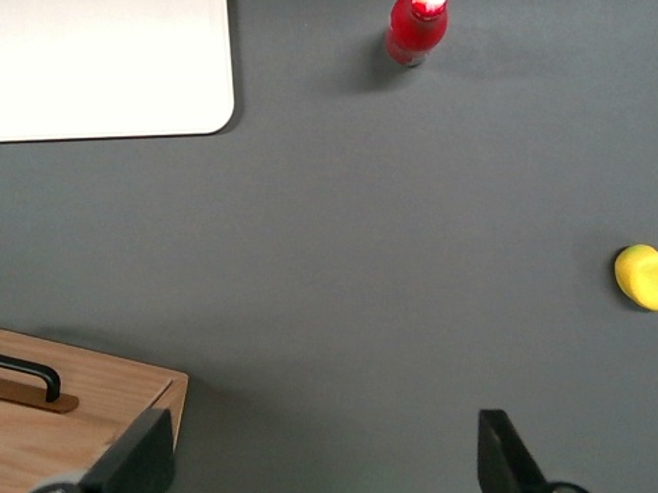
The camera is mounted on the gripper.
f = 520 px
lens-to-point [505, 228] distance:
603 mm.
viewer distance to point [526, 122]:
578 mm.
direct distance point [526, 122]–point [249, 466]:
547 mm.
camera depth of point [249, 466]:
681 mm.
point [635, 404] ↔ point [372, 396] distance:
334 mm.
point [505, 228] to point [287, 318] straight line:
282 mm.
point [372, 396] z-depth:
653 mm.
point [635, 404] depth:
639 mm.
